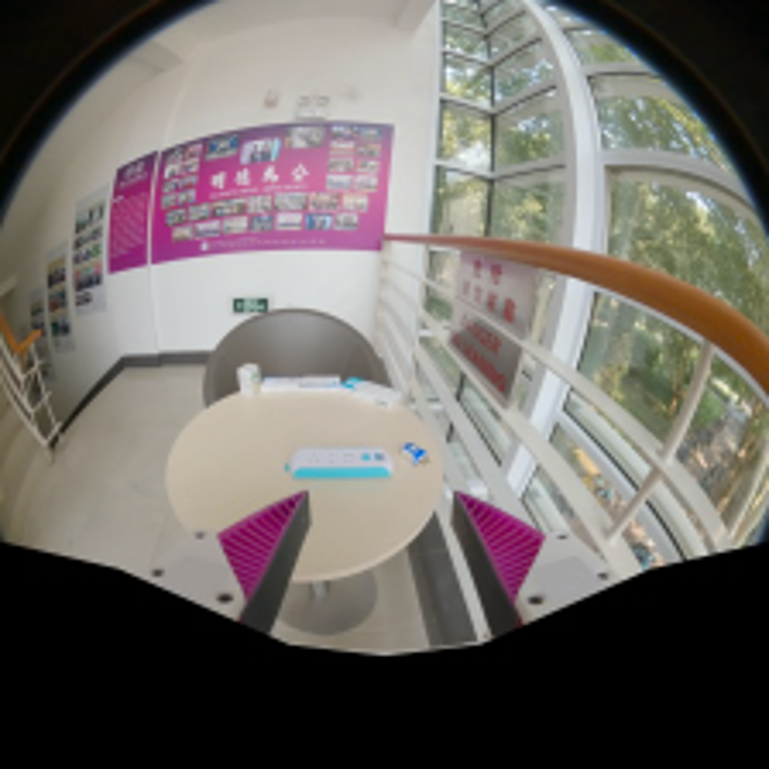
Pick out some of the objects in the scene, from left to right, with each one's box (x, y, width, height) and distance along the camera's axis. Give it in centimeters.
- purple wall poster: [151, 120, 240, 144], 192.8 cm
- grey chair: [203, 309, 188, 96], 136.4 cm
- white cup: [237, 364, 24, 31], 73.7 cm
- white power strip: [288, 446, 103, 31], 52.6 cm
- small blue packet: [402, 443, 27, 24], 58.8 cm
- purple wall poster: [450, 254, 86, 151], 62.5 cm

